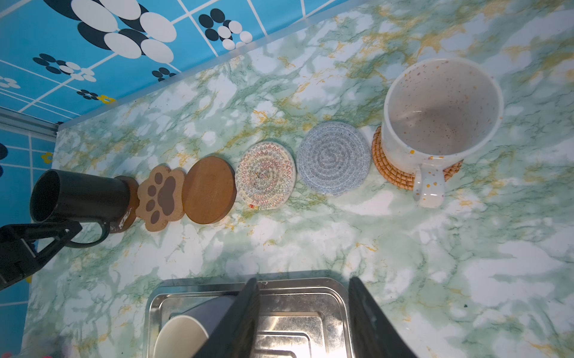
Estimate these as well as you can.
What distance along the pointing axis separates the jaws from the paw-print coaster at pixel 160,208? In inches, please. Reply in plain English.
Counting only the direction the gripper points, the paw-print coaster at pixel 160,208 is ahead of the jaw tips by 9.6 inches.
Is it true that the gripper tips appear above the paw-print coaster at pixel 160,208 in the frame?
No.
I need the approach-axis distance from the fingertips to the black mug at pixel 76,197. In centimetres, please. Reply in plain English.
Ignoring sideways offset, the black mug at pixel 76,197 is ahead of the fingertips along the gripper's pointing direction by 21.3 centimetres.
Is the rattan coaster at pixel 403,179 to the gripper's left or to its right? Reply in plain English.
The rattan coaster at pixel 403,179 is positioned to the gripper's right.
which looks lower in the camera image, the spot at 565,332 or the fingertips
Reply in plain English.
The spot at 565,332 is lower in the camera image.
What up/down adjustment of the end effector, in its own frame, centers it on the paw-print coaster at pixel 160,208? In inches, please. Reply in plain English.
In the gripper frame, the vertical correction needed to align with the paw-print coaster at pixel 160,208 is 5.2 inches down.
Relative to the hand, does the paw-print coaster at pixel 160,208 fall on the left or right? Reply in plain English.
To grasp the paw-print coaster at pixel 160,208, the jaws have to slide left.
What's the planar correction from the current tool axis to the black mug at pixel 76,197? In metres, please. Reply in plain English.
The sideways and vertical offset from the gripper's axis to the black mug at pixel 76,197 is 0.365 metres left and 0.089 metres down.
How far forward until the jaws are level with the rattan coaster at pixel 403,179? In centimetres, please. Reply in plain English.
Looking down the gripper's axis, the fingertips are behind the rattan coaster at pixel 403,179 by 16.9 centimetres.
